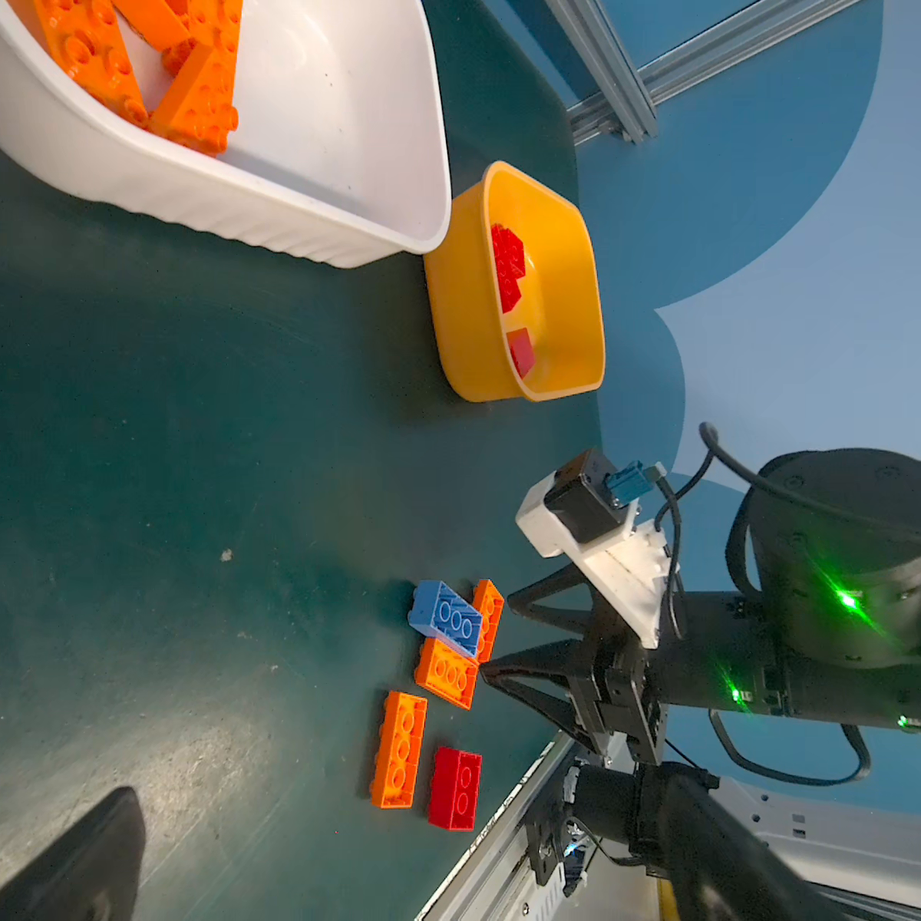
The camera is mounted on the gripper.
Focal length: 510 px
**Question:** Relative to the TCP, is the blue brick at pixel column 440, row 615 off to the right?
**Answer:** Yep

**Question:** Along the approach direction, how far must the gripper still advance to reach the white rounded plastic tub at pixel column 328, row 183?
**Answer:** 11.8 inches along the approach axis.

**Question:** 20 inches forward along the gripper axis — would that still leave it short of the blue brick at pixel column 440, row 615?
**Answer:** Nope

**Question:** In image terms, is the white rounded plastic tub at pixel column 328, row 183 left of the end effector?
**Answer:** Yep

